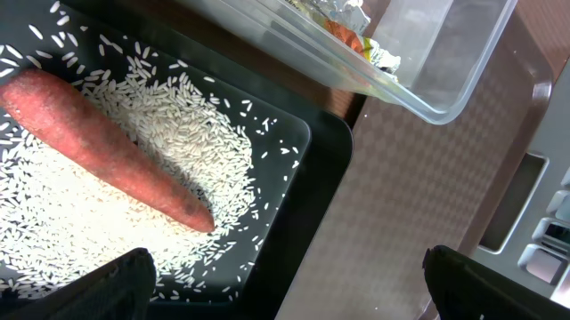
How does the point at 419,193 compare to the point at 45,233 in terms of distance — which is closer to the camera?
the point at 45,233

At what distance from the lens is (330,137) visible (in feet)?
0.705

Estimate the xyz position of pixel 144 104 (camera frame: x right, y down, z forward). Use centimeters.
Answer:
(-8.3, -3.3, 16.7)

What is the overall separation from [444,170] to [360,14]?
214mm

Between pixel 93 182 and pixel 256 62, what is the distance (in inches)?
4.83

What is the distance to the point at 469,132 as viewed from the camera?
0.333m

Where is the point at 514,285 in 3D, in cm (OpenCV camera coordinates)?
(5.2, 2.9, 6.6)

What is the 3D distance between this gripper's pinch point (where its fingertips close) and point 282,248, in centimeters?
14.3

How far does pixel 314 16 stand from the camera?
16.7 centimetres

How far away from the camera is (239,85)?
0.189 m

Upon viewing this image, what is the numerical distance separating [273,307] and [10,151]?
0.637 feet

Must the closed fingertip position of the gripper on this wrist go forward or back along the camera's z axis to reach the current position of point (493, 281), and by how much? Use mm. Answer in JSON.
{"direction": "back", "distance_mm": 27}

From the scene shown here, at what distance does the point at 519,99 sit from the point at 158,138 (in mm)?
422

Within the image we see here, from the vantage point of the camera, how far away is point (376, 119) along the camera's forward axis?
258 millimetres

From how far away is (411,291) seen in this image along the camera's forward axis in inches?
14.87

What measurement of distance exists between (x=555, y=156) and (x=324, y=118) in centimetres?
37.8

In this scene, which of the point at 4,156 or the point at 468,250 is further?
the point at 468,250

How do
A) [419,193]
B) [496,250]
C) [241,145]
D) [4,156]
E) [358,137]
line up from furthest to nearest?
[496,250], [419,193], [358,137], [241,145], [4,156]

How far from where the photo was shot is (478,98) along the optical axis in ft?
1.054

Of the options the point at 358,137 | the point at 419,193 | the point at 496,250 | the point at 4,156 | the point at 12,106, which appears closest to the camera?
the point at 12,106

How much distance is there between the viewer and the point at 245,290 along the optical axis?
0.244 meters

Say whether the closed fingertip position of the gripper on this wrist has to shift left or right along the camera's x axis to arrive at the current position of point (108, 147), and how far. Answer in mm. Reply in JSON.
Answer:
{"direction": "left", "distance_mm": 88}

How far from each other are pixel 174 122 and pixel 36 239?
101 millimetres

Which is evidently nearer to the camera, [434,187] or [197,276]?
[197,276]

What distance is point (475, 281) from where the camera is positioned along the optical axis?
0.072 meters

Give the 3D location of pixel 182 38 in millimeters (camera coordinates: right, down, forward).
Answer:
(-57, -66, 155)

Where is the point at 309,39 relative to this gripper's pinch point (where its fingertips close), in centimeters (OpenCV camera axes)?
(1.1, -8.6, 3.0)
